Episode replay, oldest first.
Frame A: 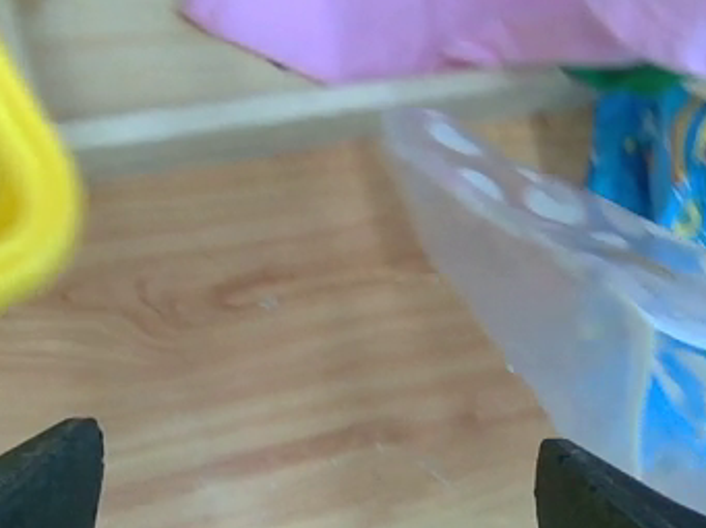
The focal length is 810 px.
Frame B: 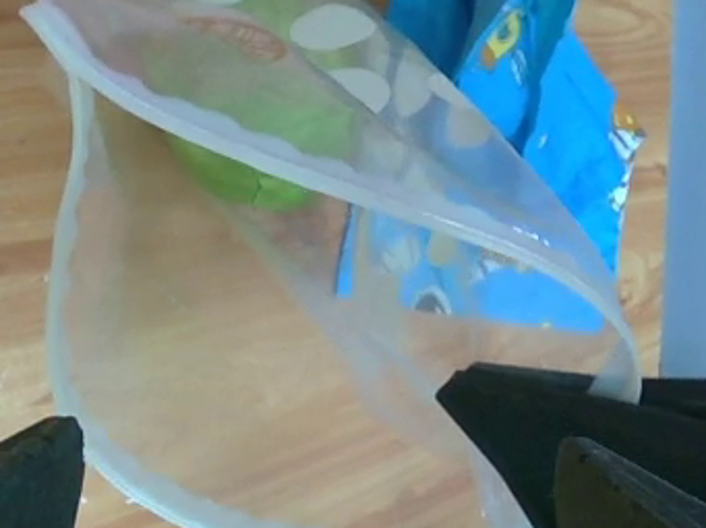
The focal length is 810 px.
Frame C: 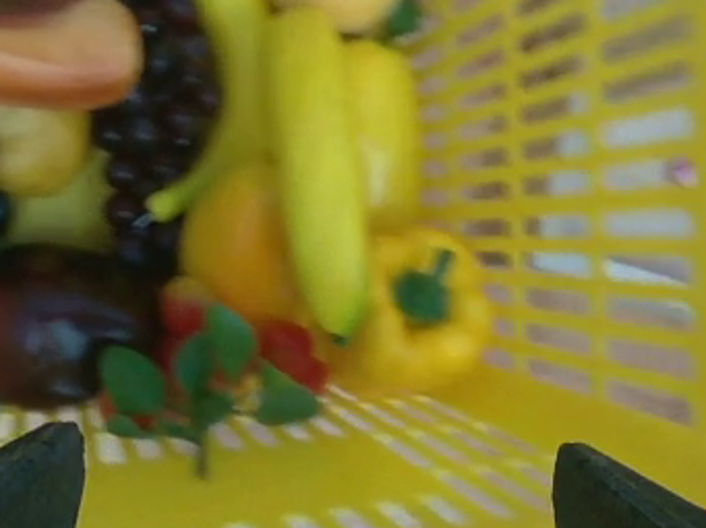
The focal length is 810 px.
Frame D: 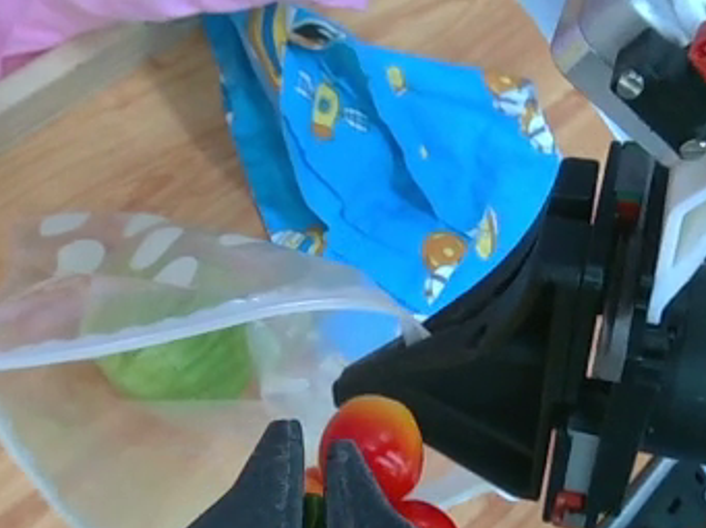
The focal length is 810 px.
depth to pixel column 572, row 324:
0.211 m.
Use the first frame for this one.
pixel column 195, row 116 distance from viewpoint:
0.416 m.
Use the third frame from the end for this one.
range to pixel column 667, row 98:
0.654 m.
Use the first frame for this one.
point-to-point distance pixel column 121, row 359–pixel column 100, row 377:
0.015 m.
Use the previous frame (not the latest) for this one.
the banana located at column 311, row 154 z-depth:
0.330 m.
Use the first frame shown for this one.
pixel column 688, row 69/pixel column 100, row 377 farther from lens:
Pixel column 100, row 377.
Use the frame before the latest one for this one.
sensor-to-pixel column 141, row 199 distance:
0.380 m.
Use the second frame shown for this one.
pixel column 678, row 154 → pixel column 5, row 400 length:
0.564 m.
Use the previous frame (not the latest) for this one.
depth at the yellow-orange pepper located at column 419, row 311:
0.351 m.
